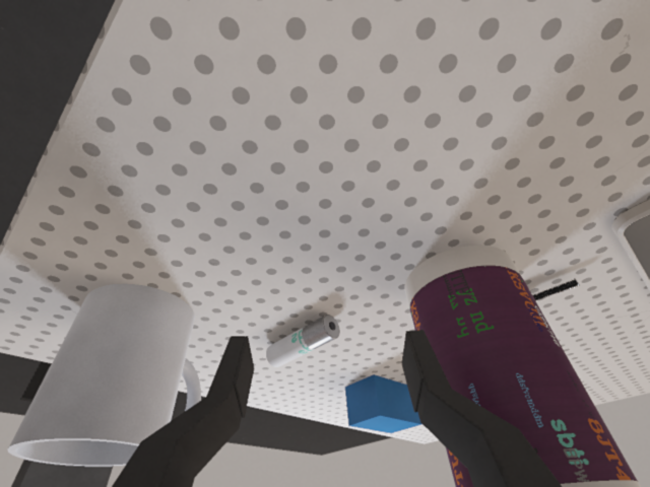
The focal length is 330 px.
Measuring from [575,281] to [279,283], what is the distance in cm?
19.1

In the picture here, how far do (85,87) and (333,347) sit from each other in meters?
0.239

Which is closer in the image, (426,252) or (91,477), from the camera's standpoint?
(426,252)

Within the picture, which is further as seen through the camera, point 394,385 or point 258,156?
point 394,385

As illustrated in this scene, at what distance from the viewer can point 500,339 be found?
0.501 feet

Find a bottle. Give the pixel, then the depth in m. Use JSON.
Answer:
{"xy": [512, 363], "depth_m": 0.145}

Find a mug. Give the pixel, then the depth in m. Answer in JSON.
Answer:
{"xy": [111, 378], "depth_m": 0.165}

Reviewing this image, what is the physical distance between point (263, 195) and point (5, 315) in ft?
0.680

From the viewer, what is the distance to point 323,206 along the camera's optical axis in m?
0.163

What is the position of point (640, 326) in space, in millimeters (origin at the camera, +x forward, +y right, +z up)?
(284, 273, -72)

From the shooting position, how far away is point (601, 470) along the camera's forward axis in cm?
11.8

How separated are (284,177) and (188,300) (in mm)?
122

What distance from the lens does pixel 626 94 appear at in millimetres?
128

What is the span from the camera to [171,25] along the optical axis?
103 mm

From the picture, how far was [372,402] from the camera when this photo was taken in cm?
32.1

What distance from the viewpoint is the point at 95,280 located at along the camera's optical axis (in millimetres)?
197

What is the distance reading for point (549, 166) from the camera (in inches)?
5.98

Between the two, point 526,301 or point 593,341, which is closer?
point 526,301

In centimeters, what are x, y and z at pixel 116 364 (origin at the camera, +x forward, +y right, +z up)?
(17.0, -10.8, -6.3)

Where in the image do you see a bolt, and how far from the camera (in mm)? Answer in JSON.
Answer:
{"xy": [557, 289], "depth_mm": 216}

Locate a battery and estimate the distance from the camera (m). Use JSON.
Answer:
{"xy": [303, 341], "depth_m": 0.239}

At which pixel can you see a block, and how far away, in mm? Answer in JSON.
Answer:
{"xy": [380, 405], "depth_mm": 316}
